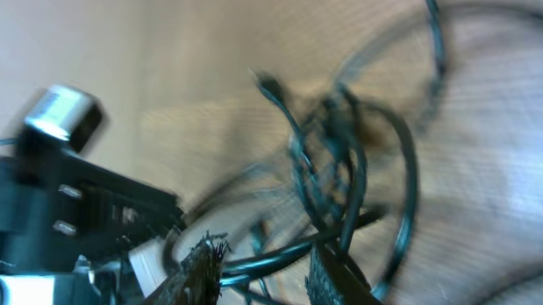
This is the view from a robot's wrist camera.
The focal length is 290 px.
deeper object, the surface at [393, 67] vs the surface at [447, 289]: The surface at [393, 67]
range the surface at [382, 184] to the surface at [125, 63]: 84.7 cm
the surface at [386, 39] z distance from camera: 17.8 cm
depth reading for the surface at [125, 63]: 80.9 cm
